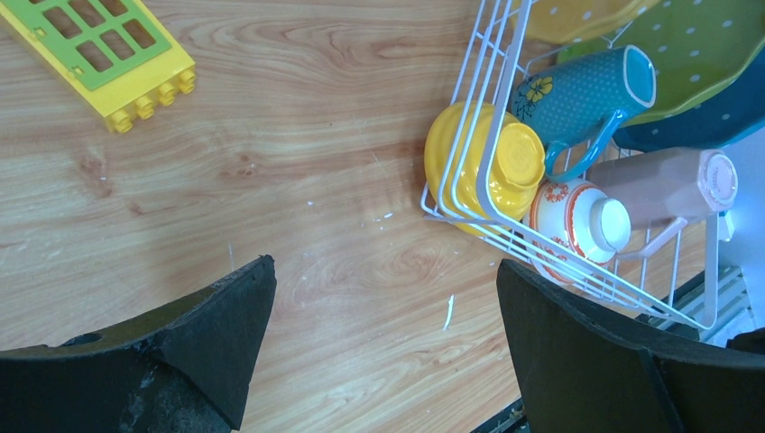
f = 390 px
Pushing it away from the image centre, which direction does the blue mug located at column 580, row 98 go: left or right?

Right.

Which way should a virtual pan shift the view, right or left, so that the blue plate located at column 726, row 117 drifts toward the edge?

Left.

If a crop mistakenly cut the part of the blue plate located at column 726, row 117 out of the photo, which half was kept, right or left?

Left.

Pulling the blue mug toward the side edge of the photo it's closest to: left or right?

Right.

